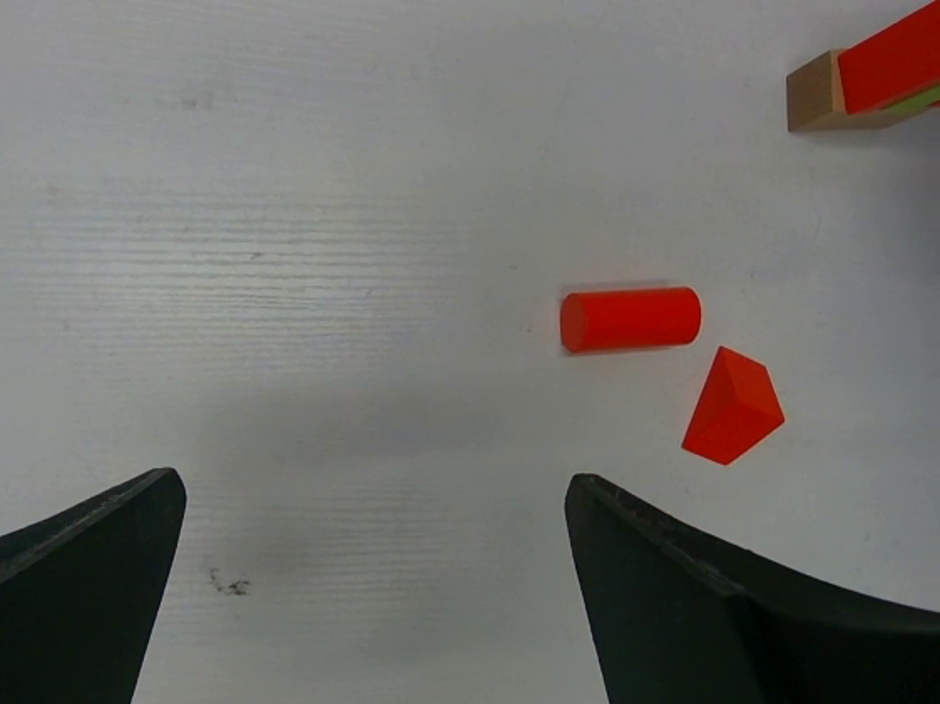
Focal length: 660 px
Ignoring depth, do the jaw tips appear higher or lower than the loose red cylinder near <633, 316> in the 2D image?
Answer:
lower
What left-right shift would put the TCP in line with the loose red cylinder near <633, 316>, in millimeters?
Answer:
96 mm right
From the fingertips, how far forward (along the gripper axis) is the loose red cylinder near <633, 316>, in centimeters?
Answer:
10.7 cm
